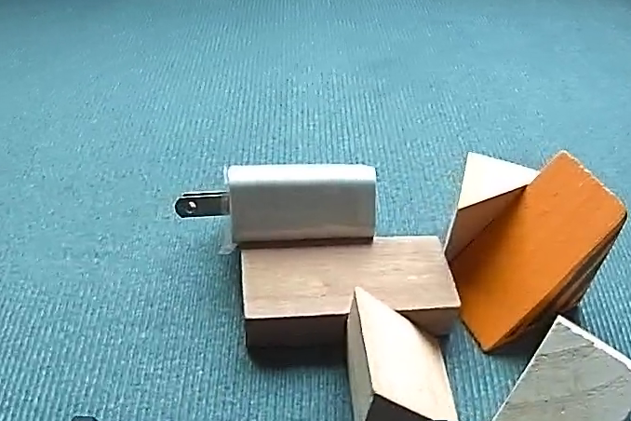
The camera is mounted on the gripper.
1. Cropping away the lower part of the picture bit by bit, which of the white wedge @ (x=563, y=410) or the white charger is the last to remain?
the white charger
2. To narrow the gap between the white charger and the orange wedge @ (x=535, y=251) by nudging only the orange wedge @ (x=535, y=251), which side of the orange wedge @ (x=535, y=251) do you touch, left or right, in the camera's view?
right
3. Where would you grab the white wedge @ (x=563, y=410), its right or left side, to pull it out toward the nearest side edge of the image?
right
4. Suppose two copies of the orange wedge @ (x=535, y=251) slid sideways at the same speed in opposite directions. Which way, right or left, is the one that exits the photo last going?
left
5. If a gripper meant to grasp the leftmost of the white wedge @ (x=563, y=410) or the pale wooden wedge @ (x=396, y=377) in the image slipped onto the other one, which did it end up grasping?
the white wedge
